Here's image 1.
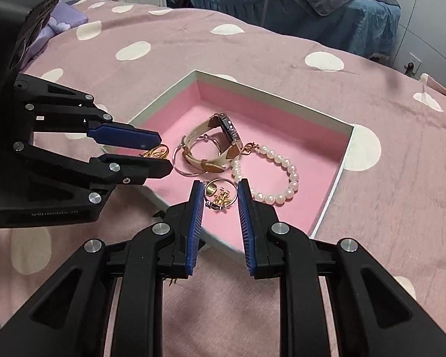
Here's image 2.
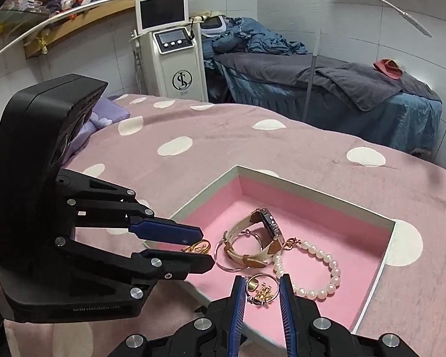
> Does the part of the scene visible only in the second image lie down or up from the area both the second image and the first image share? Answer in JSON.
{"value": "up"}
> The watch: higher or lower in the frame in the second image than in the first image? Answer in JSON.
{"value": "lower"}
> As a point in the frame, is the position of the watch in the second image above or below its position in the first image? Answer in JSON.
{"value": "below"}
